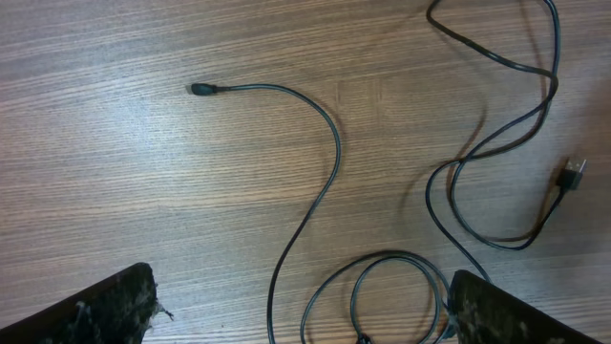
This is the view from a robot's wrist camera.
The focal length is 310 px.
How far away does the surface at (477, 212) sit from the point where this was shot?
0.286 metres.
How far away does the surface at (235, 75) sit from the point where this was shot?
0.259 metres.
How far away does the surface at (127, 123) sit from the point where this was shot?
0.261 metres.
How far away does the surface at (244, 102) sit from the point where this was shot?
0.262 metres.
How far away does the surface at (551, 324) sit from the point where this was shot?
0.062 metres.
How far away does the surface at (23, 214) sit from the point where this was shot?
0.270 metres.
